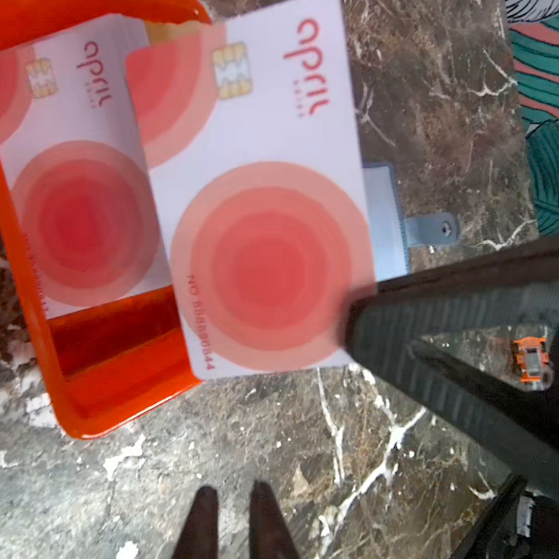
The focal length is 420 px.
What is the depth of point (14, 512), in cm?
14.4
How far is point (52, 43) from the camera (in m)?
0.140
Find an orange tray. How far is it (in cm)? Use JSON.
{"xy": [113, 356], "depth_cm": 16.8}
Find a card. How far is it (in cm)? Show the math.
Pixel: (240, 92)
Opposite edges: (156, 201), (361, 173)
Size in pixels = √((361 − 156)² + (201 − 173)²) = 207 px
True size ≈ 5.3 cm
Distance from the camera = focal length × true size / size in pixels = 420 × 5.3 / 207 = 10.8 cm
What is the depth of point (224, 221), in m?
0.109
